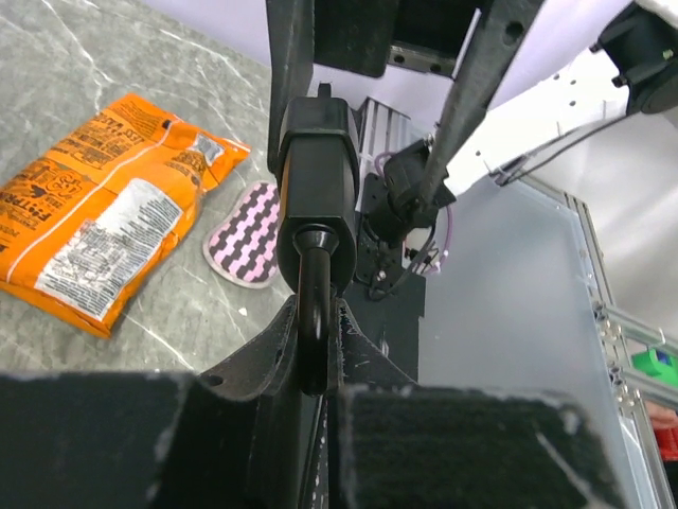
1. Tell me if the black rectangular padlock located at (316, 159) is farther away than the point at (47, 95). (Y/N)
N
2. Depth check: which is nearer the camera, the point at (624, 413) or the point at (161, 367)? Reply in plain English.
The point at (161, 367), by the look of it.
3. Estimate, in the real 3D scene, the distance from the point at (47, 95) to the black rectangular padlock located at (316, 159). Report lengths in m. Reply in plain English.
Looks like 0.505 m.
4. Estimate the distance between the camera and the point at (242, 180). Report lengths in m. Reply in plain English.
Roughly 0.542 m from the viewpoint.
